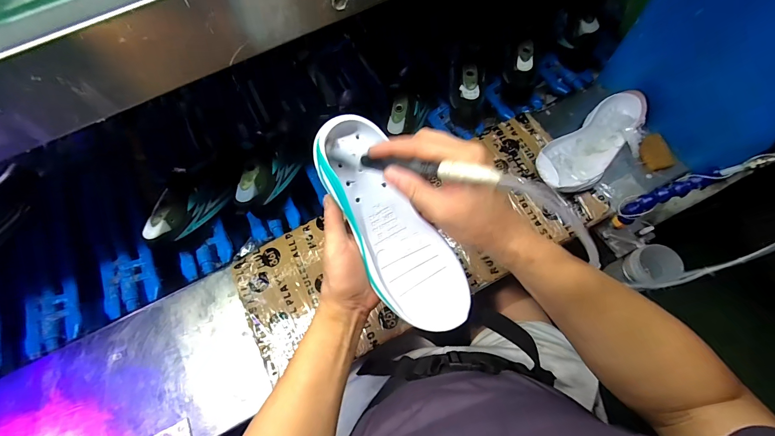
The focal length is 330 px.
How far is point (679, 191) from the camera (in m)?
0.490
